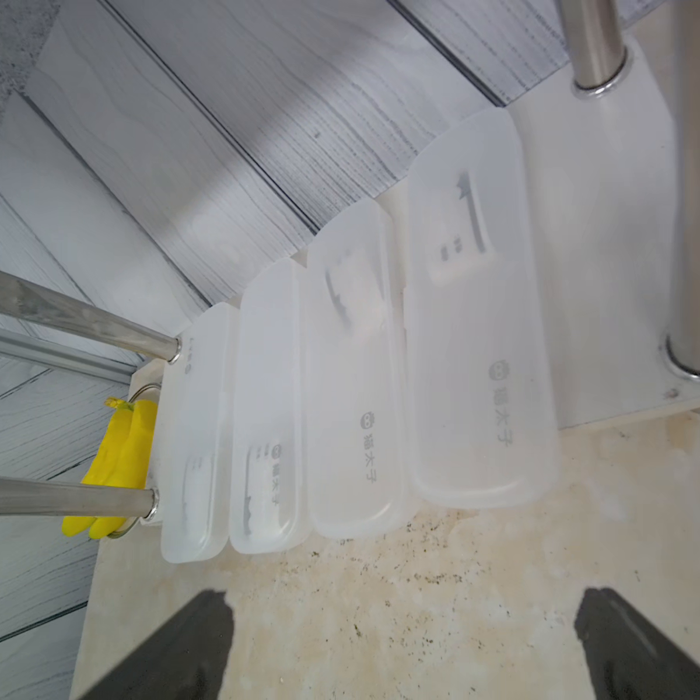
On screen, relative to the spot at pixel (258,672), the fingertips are higher.
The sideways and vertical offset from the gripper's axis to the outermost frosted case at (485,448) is 3.6 centimeters right and 2.7 centimeters down.
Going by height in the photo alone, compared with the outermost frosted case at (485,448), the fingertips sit lower.
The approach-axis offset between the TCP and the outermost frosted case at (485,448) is 9.0 centimeters.
